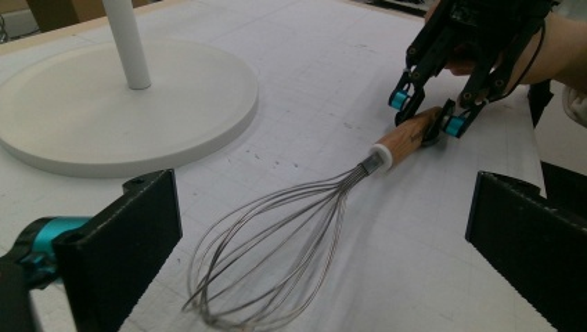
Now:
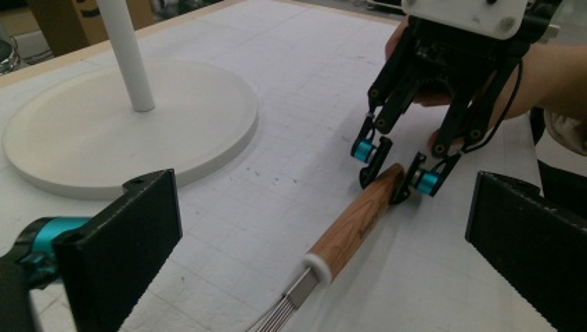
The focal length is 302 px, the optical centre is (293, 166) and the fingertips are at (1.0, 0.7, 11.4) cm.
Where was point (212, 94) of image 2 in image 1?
[211, 75]
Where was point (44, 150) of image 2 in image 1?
[33, 124]
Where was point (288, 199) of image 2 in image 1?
[289, 183]
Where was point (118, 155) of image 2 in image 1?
[112, 133]
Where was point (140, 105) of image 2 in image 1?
[136, 83]
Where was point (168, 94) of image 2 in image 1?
[165, 73]
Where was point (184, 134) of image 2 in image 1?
[182, 114]
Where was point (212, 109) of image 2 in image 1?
[211, 90]
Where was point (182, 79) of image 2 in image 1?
[180, 59]
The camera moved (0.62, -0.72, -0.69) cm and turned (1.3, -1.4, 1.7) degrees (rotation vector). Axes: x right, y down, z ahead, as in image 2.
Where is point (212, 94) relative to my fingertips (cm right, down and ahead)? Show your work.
Match in image 1: (211, 75)
Lens distortion: small
Corrected for the turn = (211, 75) rotated by (-1.3, 1.4, -1.7) degrees = (217, 85)
Shift in y = 85 − 94 = -9 px, too small to triangulate
Depth ≈ 30.4 cm
Right of the camera = (x − centre x) × depth / focal length = (212 − 293) × 30.4 / 302 = -8.2 cm
Down from the camera = (y − centre y) × depth / focal length = (94 − 166) × 30.4 / 302 = -7.2 cm
From the fingertips = (right, down, depth) − fingertips = (-8.2, -7.2, 30.4) − (1.0, 0.7, 11.4) = (-9.2, -7.9, 19.0) cm
Would closing now pinch that exact spot? no
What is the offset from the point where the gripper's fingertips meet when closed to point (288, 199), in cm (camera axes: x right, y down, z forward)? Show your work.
Match in image 1: (289, 183)
Lens distortion: small
Corrected for the turn = (289, 183) rotated by (-1.3, 1.4, -1.7) degrees = (297, 190)
Shift in x = 297 − 288 = 9 px, too small to triangulate
Depth ≈ 22.1 cm
Right of the camera = (x − centre x) × depth / focal length = (288 − 293) × 22.1 / 302 = -0.4 cm
Down from the camera = (y − centre y) × depth / focal length = (199 − 166) × 22.1 / 302 = 2.4 cm
From the fingertips = (right, down, depth) − fingertips = (-0.4, 2.4, 22.1) − (1.0, 0.7, 11.4) = (-1.4, 1.7, 10.7) cm
Would closing now pinch that exact spot? no
